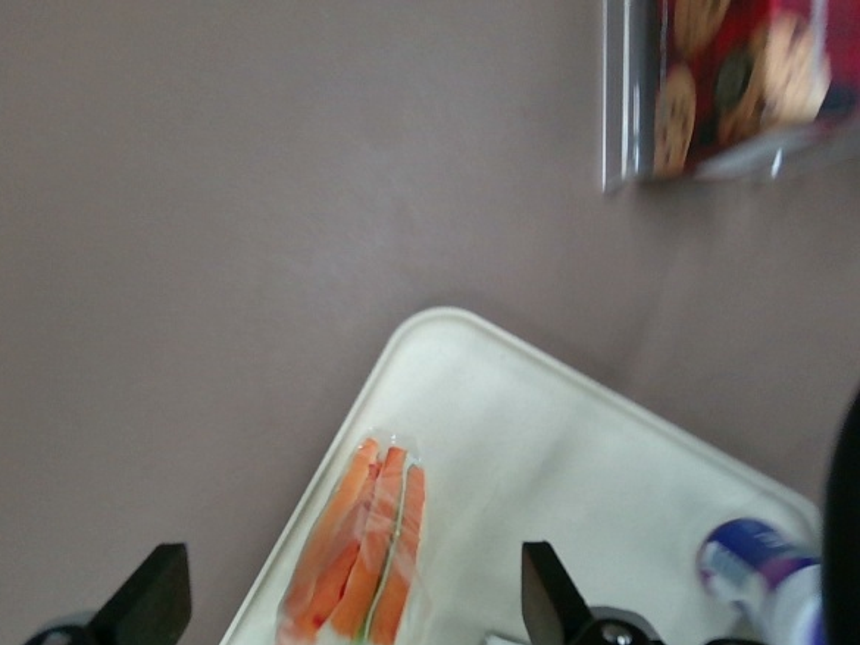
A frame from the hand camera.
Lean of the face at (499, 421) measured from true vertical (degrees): 89 degrees
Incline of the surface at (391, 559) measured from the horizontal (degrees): 53 degrees
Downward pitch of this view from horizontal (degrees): 88 degrees
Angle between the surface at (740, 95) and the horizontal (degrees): 89 degrees
